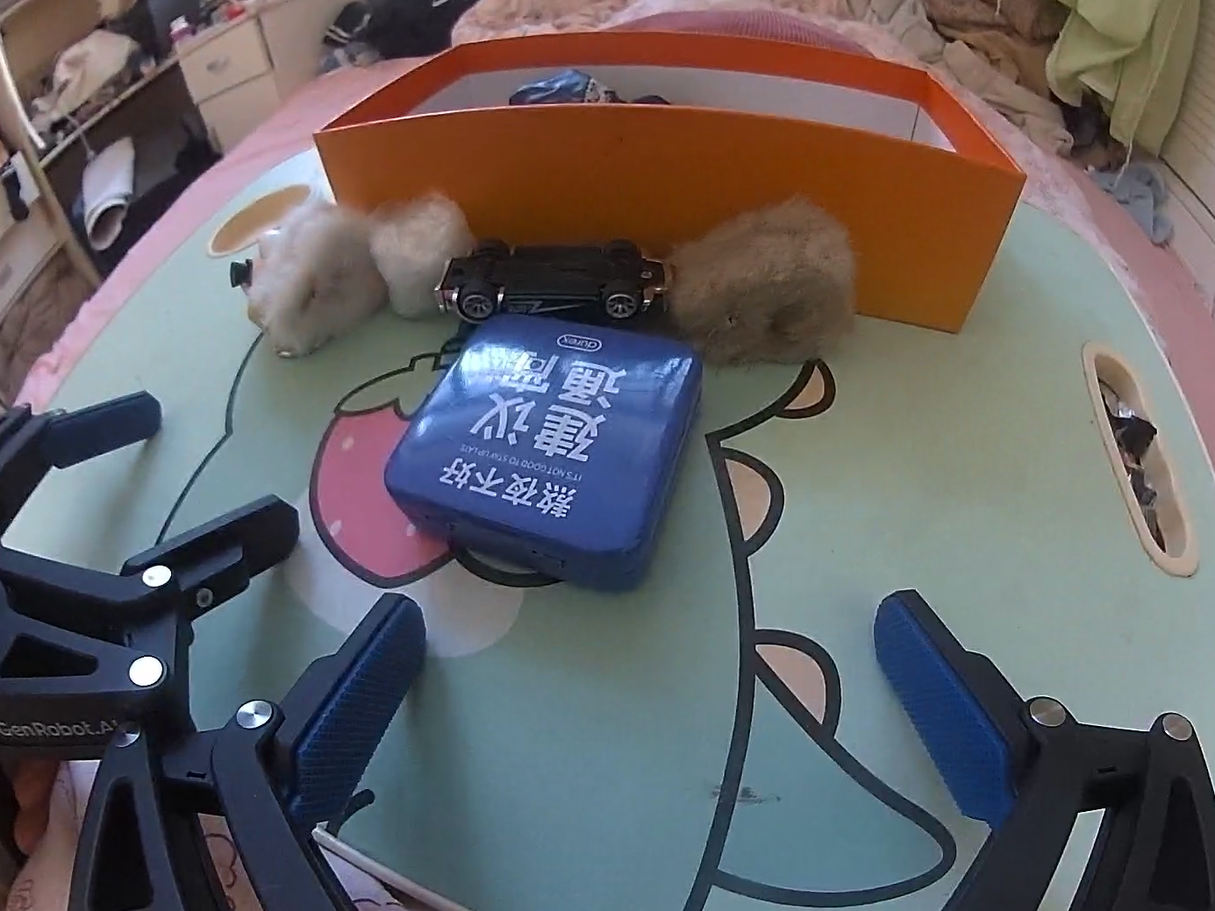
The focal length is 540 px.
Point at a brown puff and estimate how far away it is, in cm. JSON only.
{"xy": [762, 284], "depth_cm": 14.8}
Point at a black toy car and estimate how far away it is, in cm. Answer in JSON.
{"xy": [552, 281], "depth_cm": 15.9}
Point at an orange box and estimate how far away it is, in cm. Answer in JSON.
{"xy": [649, 197], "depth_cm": 16.4}
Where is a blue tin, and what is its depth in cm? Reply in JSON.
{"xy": [552, 451], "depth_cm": 11.9}
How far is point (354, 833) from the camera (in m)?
0.085
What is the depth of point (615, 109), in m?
0.139
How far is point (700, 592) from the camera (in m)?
0.125
